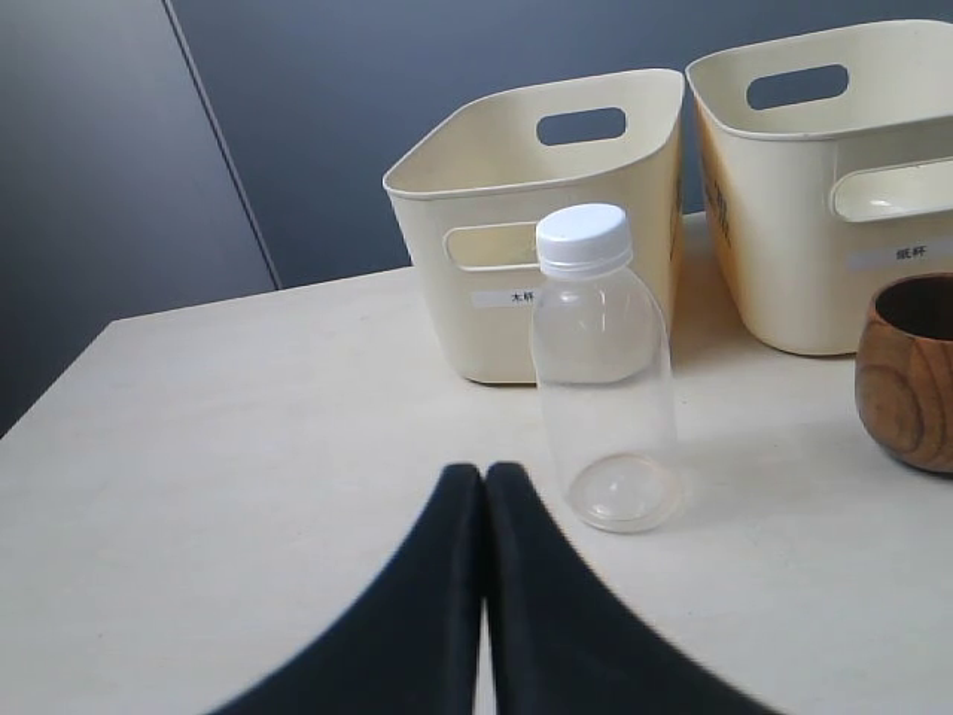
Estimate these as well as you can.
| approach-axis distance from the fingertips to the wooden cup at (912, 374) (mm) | 202 |
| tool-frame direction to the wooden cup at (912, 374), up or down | down |
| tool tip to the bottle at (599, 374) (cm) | 21.5 |
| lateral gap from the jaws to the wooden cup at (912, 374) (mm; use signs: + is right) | 195 |
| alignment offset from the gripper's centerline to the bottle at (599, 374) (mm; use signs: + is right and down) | (54, 64) |
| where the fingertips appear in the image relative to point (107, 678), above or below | above |
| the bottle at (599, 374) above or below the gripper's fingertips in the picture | above |
